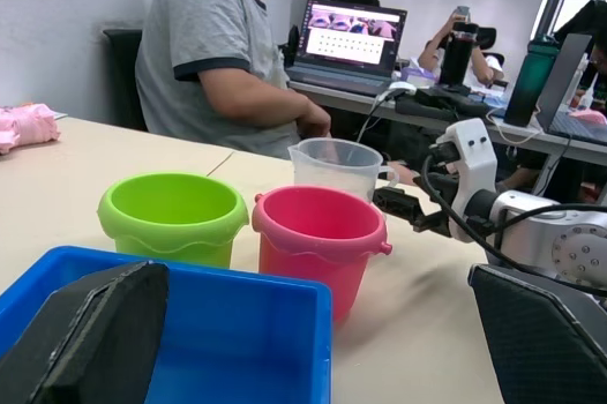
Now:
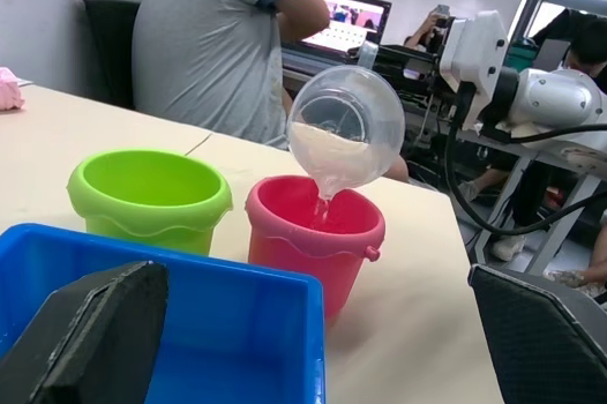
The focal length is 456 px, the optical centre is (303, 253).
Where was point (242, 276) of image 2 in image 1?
[254, 285]
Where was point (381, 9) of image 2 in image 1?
[397, 18]
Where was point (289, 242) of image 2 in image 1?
[298, 252]
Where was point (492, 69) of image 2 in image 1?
moved
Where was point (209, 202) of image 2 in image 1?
[226, 218]
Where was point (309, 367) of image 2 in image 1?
[316, 368]
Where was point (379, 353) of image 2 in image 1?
[392, 355]
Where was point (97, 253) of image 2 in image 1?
hidden
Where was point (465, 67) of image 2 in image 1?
moved
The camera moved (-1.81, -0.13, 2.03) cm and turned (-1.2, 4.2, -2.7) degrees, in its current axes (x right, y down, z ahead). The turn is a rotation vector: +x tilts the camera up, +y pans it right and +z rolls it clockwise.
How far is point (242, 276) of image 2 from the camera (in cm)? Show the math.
In image 1: (254, 285)
Lens distortion: small
With the camera's turn undone = (254, 285) rotated by (1.2, -4.2, 2.7) degrees = (219, 273)
Shift in x = 219 − 242 = -23 px
Pixels from centre = 219 − 303 = -84 px
Depth = (focal length × move right − pixels from centre × move ahead) ÷ shift = (456 × (-1.81) − (-84) × 2.03) ÷ (-23) = (-825.36 − (-170.52)) ÷ (-23) = -654.84 ÷ (-23) = 28.5 cm
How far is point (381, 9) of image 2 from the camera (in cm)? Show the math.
In image 1: (397, 18)
Lens distortion: small
With the camera's turn undone = (397, 18) rotated by (1.2, -4.2, 2.7) degrees = (375, 13)
Shift in x = 375 − 381 = -6 px, too small to triangulate
Depth ≈ 125.1 cm
